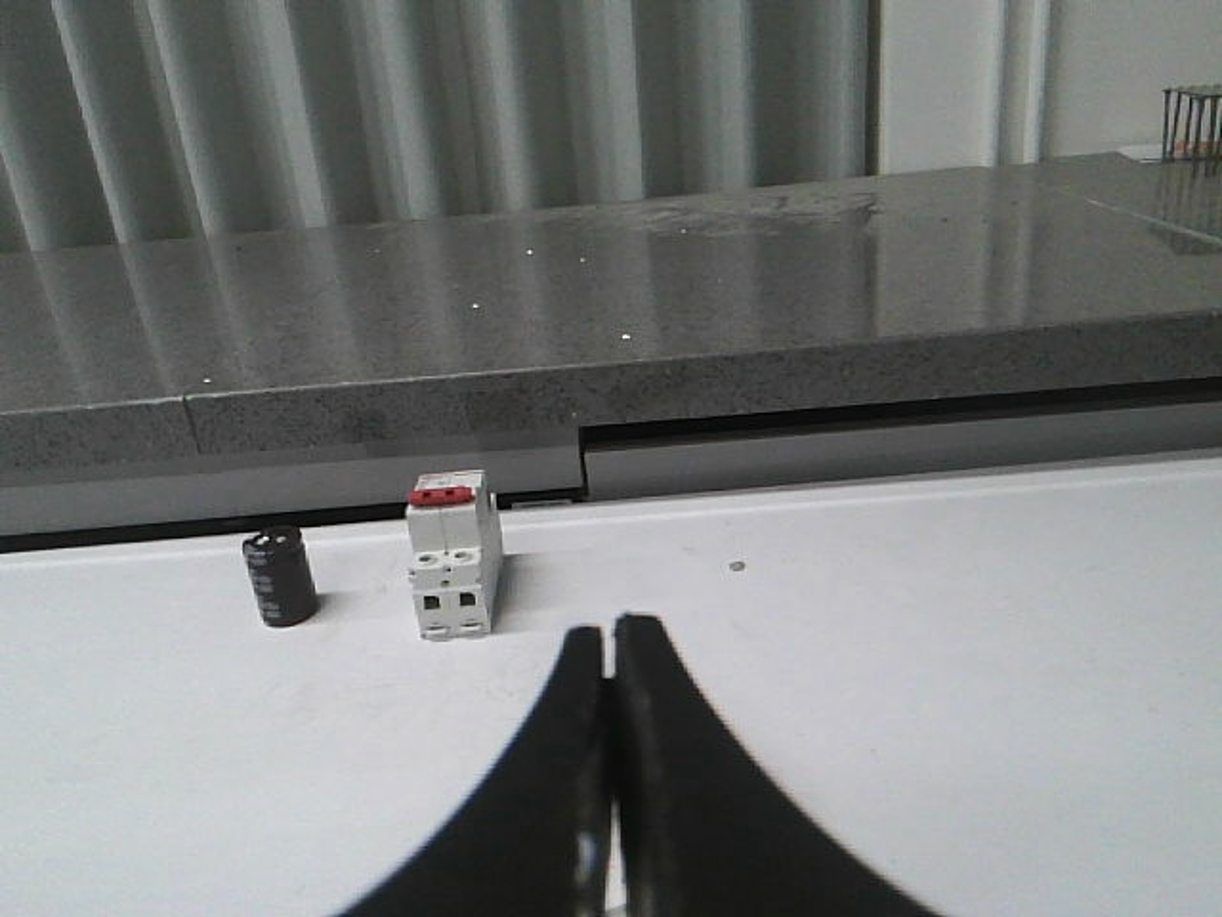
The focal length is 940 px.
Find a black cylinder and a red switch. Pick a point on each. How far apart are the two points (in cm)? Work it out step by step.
Black cylinder: pixel (279, 575), depth ~ 48.8 cm
Red switch: pixel (455, 558), depth ~ 46.2 cm
Difference across the image ~ 9.5 cm
Depth difference = 48.8 - 46.2 = 2.6 cm
Total distance = sqrt(difference across the image**2 + depth difference**2) = sqrt(9.5**2 + 2.6**2) = 9.8 cm
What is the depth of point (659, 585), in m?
0.503
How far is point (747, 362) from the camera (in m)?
0.550
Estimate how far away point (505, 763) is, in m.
0.082
